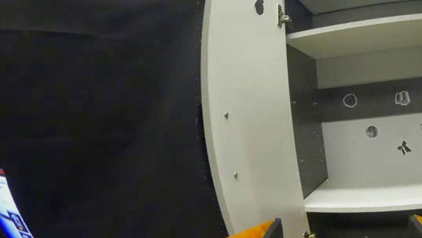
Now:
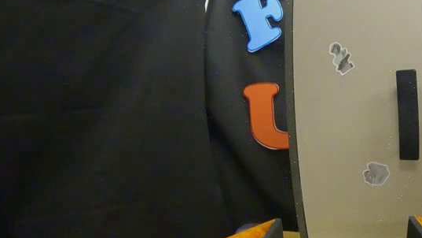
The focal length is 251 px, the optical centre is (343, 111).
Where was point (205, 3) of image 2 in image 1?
hidden
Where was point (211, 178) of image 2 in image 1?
hidden
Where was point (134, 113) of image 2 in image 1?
[163, 133]
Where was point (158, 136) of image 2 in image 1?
[186, 152]
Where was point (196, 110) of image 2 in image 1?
hidden
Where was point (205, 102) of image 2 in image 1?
hidden
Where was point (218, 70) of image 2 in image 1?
hidden
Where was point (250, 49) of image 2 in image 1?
hidden
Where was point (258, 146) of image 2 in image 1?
hidden
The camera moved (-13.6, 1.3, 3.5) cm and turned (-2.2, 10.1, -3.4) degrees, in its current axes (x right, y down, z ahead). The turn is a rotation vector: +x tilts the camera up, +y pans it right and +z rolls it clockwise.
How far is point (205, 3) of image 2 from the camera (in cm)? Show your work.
Same point in image 1: hidden, so can't triangulate
Depth ≈ 96.9 cm
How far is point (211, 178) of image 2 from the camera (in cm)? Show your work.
Same point in image 1: hidden, so can't triangulate
Depth ≈ 95.7 cm
